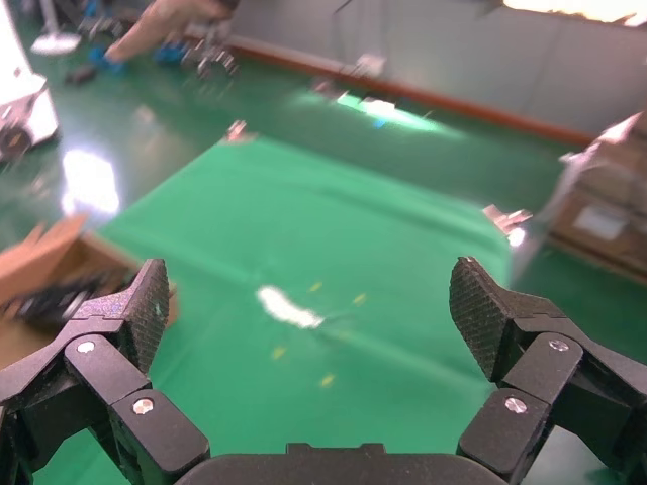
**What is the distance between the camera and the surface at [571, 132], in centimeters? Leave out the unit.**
299.4

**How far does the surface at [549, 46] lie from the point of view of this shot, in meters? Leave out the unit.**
2.791

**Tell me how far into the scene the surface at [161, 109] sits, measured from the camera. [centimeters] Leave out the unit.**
267.6

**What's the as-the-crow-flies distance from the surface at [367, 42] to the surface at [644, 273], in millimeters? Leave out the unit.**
2277

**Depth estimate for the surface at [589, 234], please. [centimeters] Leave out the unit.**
190.5

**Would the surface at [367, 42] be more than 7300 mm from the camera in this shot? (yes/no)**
no

